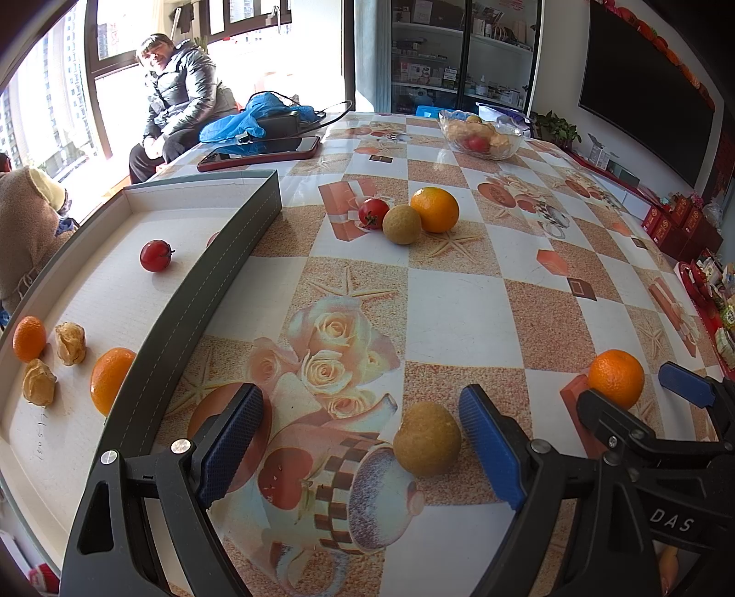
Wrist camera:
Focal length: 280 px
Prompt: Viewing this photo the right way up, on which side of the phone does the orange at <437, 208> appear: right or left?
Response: Right

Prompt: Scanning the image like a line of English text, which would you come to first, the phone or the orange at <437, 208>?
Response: The phone

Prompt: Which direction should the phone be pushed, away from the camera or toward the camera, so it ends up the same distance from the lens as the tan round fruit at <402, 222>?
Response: Toward the camera

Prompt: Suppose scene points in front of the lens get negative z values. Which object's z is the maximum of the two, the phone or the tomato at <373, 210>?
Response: The tomato

